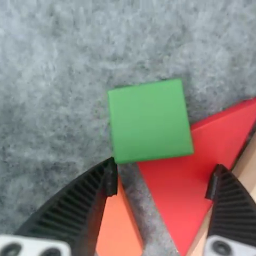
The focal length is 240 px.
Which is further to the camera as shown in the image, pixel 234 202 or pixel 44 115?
pixel 44 115

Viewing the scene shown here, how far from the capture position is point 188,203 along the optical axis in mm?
124

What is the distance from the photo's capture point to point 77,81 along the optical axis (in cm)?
11.9

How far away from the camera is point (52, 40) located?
0.12 m

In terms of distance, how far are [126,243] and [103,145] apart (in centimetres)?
5.3

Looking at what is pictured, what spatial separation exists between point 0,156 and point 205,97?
0.366ft

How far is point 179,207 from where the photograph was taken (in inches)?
4.92

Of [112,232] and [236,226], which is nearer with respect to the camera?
[236,226]

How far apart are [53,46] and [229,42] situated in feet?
0.27

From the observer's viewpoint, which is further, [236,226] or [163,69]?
[163,69]

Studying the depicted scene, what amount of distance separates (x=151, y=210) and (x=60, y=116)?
7.0 centimetres

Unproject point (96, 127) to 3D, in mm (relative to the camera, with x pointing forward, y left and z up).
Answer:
(123, 16, 0)

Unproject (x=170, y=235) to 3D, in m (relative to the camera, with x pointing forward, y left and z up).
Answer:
(0.133, -0.024, -0.060)

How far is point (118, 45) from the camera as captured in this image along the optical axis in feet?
0.37

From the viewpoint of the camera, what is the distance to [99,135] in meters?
0.12

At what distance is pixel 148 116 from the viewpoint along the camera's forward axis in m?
0.11

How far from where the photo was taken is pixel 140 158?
10.9cm

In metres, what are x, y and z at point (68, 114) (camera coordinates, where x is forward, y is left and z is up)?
(0.123, 0.030, 0.007)

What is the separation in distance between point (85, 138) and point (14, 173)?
0.150 ft

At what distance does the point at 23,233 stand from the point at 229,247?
0.07m

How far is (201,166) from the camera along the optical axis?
4.67 inches
